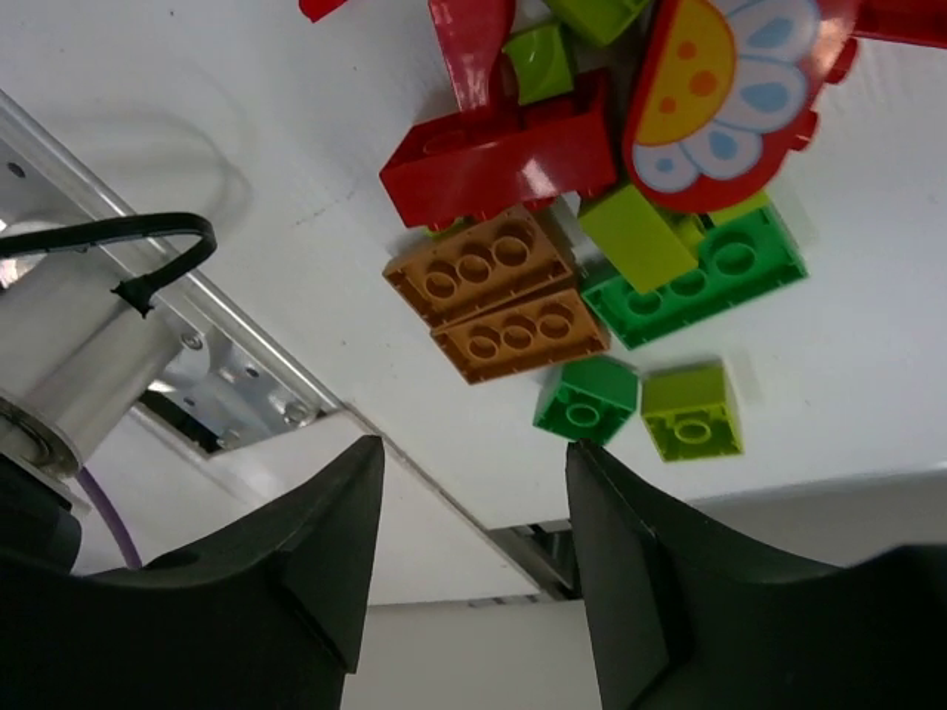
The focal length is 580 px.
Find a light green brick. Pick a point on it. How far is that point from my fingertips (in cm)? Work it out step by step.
Where the fingertips would meet: at (473, 446), depth ≈ 14.9 cm
Light green brick: at (540, 52), depth ≈ 15.1 cm
Ahead = object depth - fingertip depth = 15.1 - 14.9 = 0.2 cm
Right of the fingertips ≈ 1.8 cm
Down from the fingertips ≈ -10.2 cm
Straight-line distance = √(ahead² + right² + down²) = √(0.2² + 1.8² + (-10.2)²) = 10.4 cm
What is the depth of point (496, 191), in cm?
16.0
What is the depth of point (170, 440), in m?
0.344
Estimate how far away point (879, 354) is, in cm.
20.5
